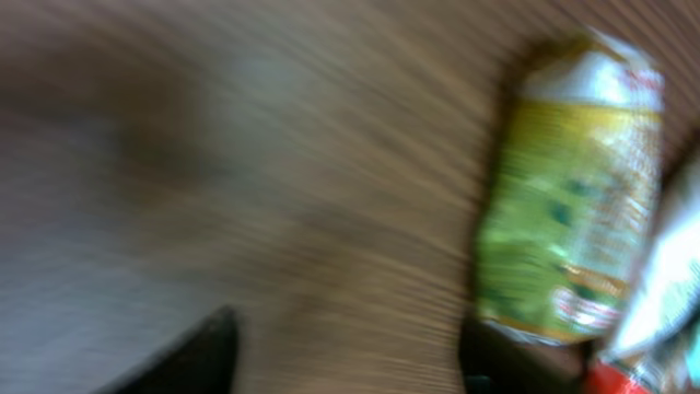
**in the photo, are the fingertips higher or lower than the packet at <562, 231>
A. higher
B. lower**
B.

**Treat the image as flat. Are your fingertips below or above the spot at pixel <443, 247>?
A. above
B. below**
B.

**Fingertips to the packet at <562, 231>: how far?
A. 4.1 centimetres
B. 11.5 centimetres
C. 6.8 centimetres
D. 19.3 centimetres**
B.

